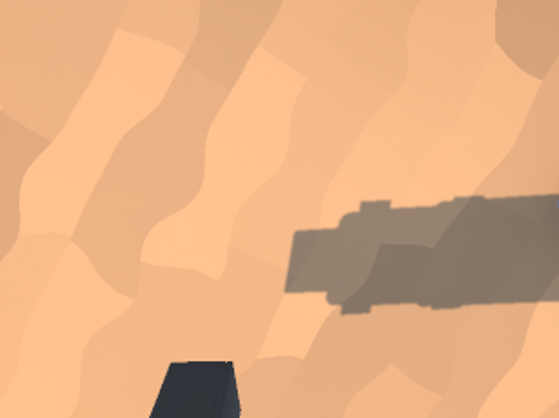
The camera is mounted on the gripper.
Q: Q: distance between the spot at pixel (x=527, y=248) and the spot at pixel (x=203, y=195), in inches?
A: Around 2.4 inches.
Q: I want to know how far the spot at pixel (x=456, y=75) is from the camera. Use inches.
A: Around 5.1 inches.
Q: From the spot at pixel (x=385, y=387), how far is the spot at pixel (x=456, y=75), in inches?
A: Around 2.3 inches.
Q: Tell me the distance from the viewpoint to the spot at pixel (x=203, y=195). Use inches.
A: Around 5.3 inches.
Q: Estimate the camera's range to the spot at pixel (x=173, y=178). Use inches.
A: Around 5.3 inches.
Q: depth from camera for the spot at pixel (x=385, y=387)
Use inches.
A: Around 5.3 inches.
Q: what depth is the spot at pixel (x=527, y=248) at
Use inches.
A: Around 5.1 inches.
